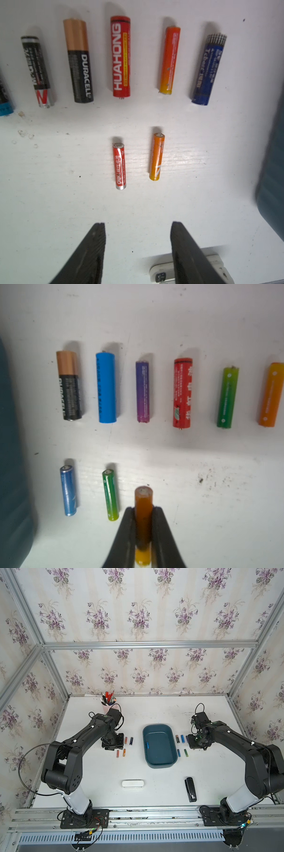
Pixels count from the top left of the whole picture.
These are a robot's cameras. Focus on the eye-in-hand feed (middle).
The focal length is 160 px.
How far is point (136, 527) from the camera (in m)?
0.086
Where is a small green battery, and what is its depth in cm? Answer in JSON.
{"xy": [110, 495], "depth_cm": 13.9}
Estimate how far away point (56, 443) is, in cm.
14.2
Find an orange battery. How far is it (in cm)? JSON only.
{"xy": [143, 512], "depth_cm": 8.4}
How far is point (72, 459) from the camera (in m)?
0.144
